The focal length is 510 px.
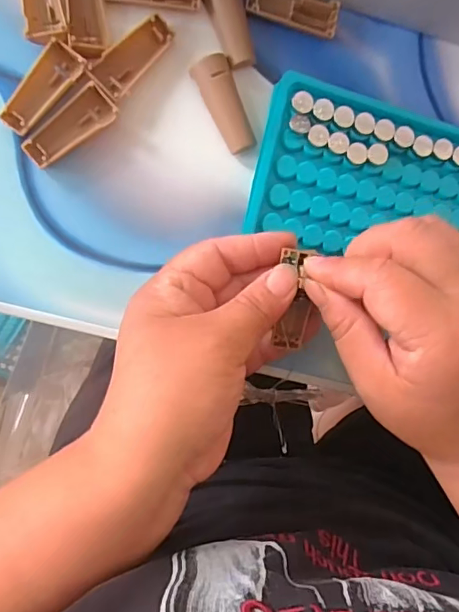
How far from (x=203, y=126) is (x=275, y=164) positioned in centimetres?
4.5

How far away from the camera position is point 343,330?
23.1cm

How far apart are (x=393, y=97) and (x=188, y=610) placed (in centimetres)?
28.2

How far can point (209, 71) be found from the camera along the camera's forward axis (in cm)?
27.0

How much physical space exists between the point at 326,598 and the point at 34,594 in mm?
113

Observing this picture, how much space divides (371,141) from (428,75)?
67 mm

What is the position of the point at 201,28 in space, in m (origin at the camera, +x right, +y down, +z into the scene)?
(-0.015, -0.150, 0.279)

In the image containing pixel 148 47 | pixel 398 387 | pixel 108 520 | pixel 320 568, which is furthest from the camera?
pixel 148 47

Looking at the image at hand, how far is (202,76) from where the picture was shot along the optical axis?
273 mm

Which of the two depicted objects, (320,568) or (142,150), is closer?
(320,568)

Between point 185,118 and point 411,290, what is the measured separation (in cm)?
15.6

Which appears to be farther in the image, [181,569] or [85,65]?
[85,65]

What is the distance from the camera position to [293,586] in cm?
20.1

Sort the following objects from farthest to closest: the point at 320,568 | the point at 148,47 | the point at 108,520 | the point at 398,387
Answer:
1. the point at 148,47
2. the point at 320,568
3. the point at 398,387
4. the point at 108,520

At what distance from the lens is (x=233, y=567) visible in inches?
8.51

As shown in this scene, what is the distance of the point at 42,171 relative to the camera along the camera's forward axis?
0.266m

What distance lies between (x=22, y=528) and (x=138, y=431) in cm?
5.9

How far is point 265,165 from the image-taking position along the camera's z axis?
0.267 m

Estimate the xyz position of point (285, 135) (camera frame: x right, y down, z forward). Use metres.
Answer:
(0.029, -0.090, 0.270)

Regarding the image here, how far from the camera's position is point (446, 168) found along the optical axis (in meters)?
0.287

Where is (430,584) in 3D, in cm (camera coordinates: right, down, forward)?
(10.3, 14.3, 25.5)

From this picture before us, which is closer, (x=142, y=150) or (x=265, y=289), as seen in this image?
(x=265, y=289)

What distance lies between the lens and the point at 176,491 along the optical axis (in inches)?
8.40
